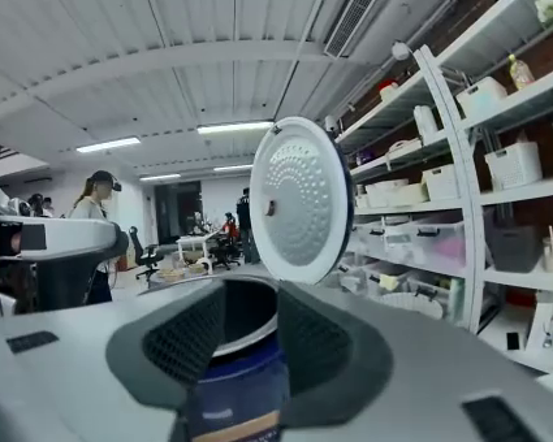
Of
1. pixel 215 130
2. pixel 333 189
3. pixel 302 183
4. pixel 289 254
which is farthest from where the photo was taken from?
pixel 215 130

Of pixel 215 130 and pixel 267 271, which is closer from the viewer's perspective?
pixel 215 130

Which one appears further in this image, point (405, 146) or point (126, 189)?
point (126, 189)

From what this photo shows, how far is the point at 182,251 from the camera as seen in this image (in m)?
3.642

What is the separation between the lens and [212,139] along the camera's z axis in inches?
145.33

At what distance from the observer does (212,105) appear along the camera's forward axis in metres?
2.482

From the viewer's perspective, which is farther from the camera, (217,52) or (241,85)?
(241,85)

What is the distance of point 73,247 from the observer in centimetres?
10.1

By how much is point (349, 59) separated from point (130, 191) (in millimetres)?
5347

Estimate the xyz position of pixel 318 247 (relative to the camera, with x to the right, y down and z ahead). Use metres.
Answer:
(0.055, 0.036, 0.265)

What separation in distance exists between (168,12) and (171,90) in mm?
1123

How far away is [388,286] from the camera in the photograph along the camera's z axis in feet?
4.831

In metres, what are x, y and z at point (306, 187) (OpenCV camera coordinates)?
(0.043, -0.046, 0.277)

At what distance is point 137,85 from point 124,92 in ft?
0.812

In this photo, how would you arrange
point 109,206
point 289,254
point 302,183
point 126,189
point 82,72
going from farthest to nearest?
point 126,189, point 109,206, point 82,72, point 289,254, point 302,183

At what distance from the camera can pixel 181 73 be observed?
1663 millimetres

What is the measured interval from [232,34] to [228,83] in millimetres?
783

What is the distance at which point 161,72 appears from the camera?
1.545m

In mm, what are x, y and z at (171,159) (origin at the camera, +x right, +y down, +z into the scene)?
(-2704, -1536, 4407)

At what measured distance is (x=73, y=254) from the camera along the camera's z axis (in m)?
0.102

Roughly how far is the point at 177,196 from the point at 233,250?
208.0 centimetres

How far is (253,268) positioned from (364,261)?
229.0cm

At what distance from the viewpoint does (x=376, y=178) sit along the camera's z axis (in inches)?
90.25
